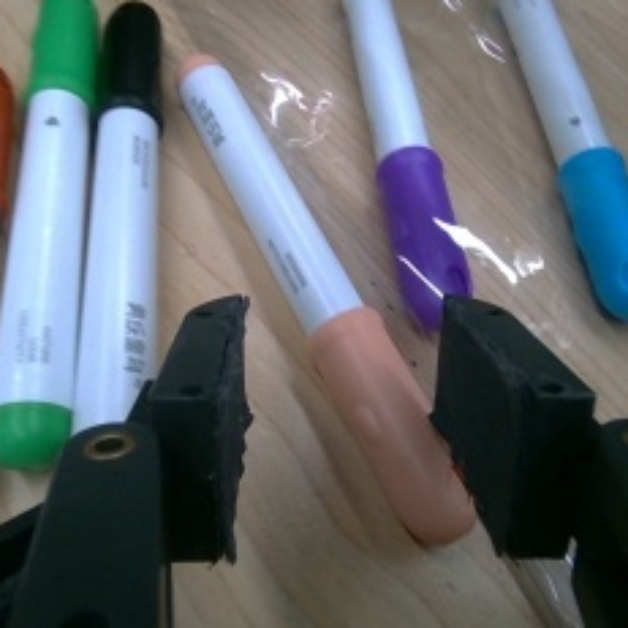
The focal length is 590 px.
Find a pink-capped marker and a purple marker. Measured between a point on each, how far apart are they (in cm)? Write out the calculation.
Pink-capped marker: pixel (354, 357), depth ≈ 12.0 cm
Purple marker: pixel (411, 183), depth ≈ 14.3 cm
Difference in the image plane ≈ 4.3 cm
Depth difference = 14.3 − 12.0 = 2.3 cm
Total distance = √(difference in the image plane² + depth difference²) = √(4.3² + 2.3²) = 4.9 cm
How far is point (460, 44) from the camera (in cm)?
20.0
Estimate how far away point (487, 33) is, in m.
0.206
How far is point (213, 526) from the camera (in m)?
0.070
